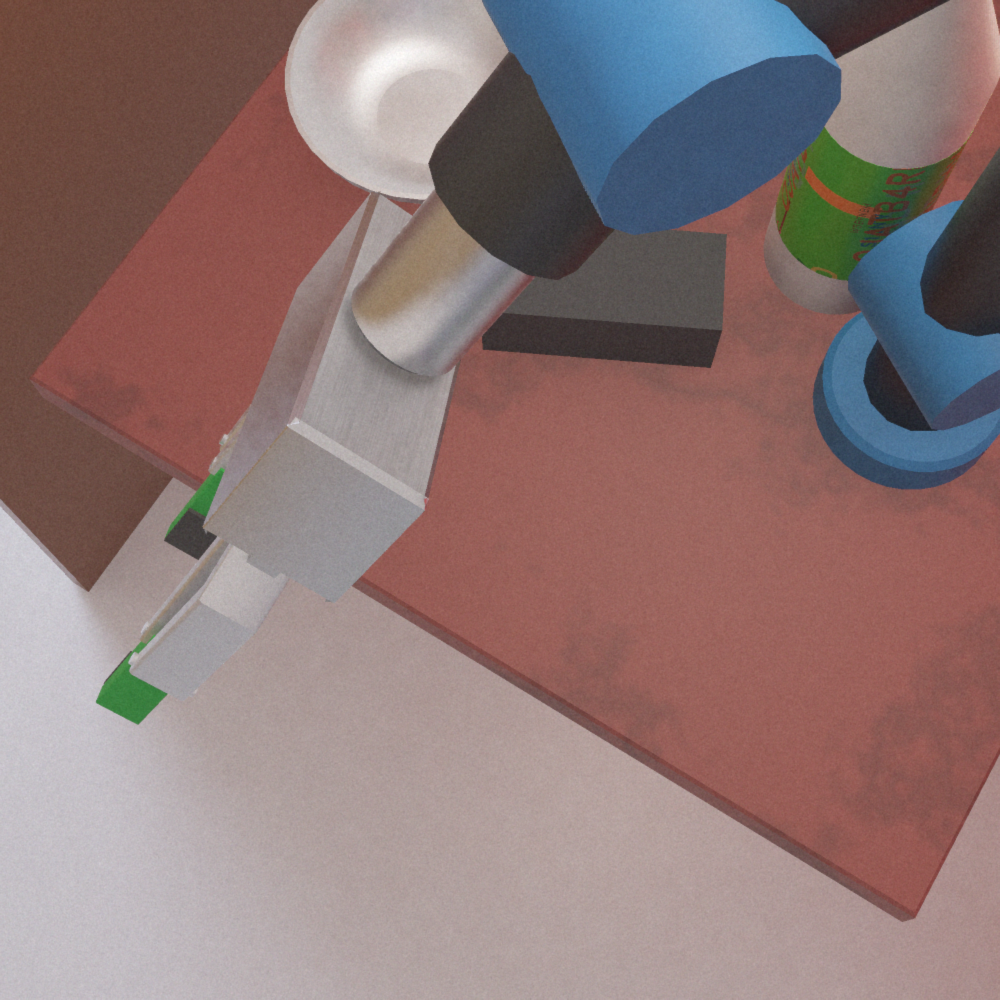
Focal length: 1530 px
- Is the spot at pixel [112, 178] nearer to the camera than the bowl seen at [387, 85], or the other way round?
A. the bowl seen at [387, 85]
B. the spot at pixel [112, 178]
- A.
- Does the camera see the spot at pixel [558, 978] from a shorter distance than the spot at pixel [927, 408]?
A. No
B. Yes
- A.
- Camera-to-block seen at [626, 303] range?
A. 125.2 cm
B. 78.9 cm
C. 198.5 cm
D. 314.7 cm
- B.
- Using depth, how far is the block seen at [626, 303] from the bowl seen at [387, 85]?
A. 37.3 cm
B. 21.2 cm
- B.
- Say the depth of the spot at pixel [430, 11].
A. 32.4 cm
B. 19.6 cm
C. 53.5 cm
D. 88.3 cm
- D.
